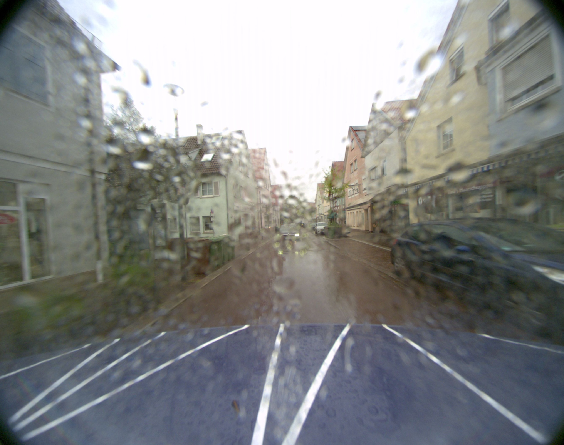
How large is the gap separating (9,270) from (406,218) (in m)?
17.5

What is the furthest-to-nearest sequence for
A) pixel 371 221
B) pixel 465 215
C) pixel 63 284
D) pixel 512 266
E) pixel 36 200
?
pixel 371 221
pixel 465 215
pixel 63 284
pixel 36 200
pixel 512 266

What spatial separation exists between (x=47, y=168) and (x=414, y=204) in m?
15.2

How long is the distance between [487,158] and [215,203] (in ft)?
55.2

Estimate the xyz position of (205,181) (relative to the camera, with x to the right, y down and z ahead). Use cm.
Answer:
(-688, -376, 1745)

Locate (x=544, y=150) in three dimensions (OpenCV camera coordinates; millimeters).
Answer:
(7000, -2000, 5307)

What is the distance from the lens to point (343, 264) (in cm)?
762

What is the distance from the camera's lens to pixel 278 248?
42.4ft

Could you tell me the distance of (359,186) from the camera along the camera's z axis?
2318 cm

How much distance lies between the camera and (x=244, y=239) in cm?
2037

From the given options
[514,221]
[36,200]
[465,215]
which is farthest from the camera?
[465,215]

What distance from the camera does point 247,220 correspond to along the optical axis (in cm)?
2217

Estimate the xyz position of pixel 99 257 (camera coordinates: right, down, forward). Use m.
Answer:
(-5.15, 0.92, 5.56)

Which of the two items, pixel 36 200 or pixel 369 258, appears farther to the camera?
pixel 369 258

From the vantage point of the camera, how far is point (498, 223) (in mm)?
7148

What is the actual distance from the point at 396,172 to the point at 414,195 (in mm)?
2727

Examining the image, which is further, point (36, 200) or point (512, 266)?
point (36, 200)

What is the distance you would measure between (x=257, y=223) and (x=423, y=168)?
18727mm

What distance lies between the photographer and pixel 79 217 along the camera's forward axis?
5119 millimetres

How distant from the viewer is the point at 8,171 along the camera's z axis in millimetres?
3941

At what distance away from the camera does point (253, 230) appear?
23712mm

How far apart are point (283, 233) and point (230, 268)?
8764 millimetres

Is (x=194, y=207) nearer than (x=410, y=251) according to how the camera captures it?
No
